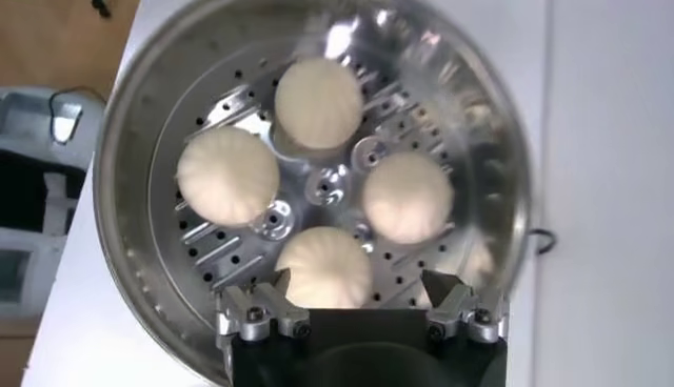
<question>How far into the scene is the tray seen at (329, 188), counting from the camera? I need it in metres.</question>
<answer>0.30 m</answer>
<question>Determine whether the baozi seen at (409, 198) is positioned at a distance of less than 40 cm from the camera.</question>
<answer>yes</answer>
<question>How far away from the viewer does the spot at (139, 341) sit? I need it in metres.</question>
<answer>0.39 m</answer>
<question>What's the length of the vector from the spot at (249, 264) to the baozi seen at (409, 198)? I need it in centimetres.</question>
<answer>14 cm</answer>
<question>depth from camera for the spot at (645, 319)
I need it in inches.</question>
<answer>19 in</answer>
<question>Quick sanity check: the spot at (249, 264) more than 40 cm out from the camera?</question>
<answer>no</answer>
